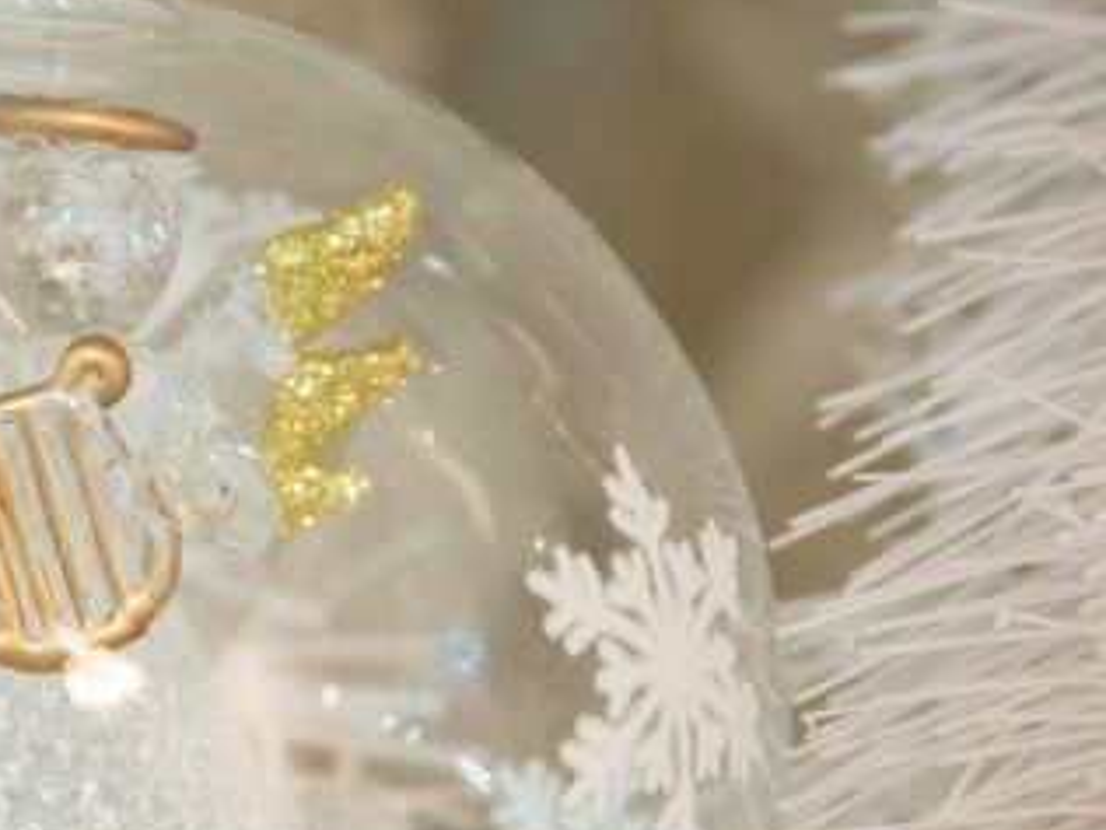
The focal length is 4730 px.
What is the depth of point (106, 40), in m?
0.328
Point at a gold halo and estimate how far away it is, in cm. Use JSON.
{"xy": [85, 124], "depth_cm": 31.6}
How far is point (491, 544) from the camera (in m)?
0.328
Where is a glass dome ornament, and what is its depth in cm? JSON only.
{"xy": [36, 740], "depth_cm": 32.1}
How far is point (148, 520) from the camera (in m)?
0.316
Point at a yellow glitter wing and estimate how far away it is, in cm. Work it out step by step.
Position in the image: (330, 376)
Opposite edges: (302, 530), (355, 204)
Span in the image = √((355 - 302)² + (530 - 204)²) = 330 px
Actual span ≈ 2.3 cm
Distance from the camera = focal length · actual span / span in the image = 4730 · 2.3 / 330 = 33.0 cm
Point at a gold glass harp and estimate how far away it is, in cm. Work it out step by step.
Position in the image: (40, 513)
Opposite edges: (8, 393), (82, 653)
Span in the image = √((82 - 8)² + (653 - 393)²) = 270 px
Actual span ≈ 1.8 cm
Distance from the camera = focal length · actual span / span in the image = 4730 · 1.8 / 270 = 31.5 cm
